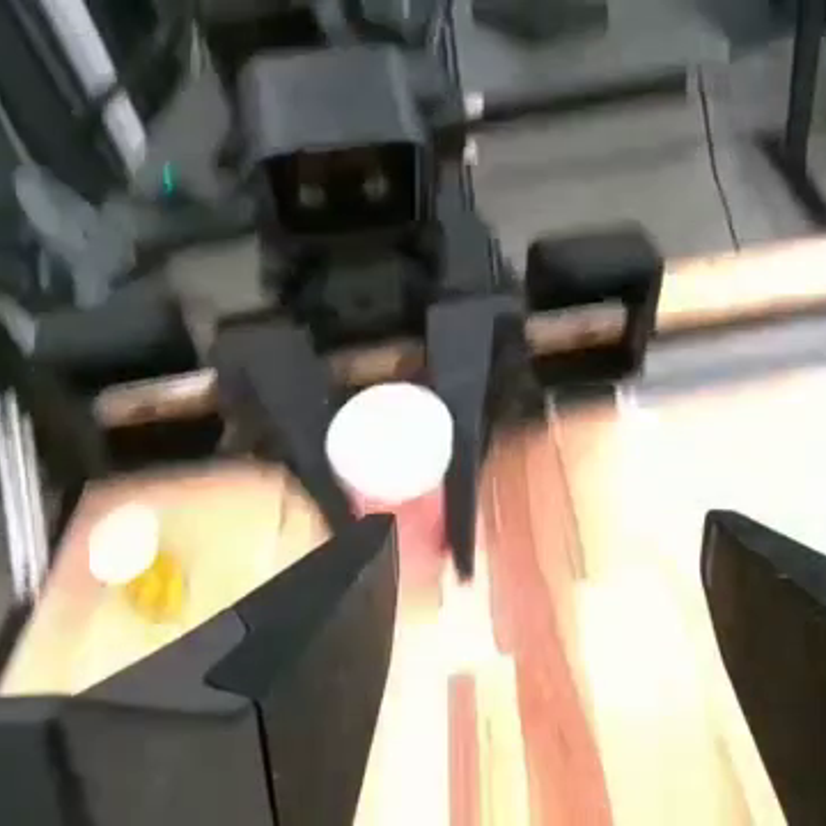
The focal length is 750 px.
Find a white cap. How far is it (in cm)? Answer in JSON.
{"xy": [391, 434], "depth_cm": 15.5}
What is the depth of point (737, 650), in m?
0.093
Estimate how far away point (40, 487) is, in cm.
58.4
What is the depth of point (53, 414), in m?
0.585
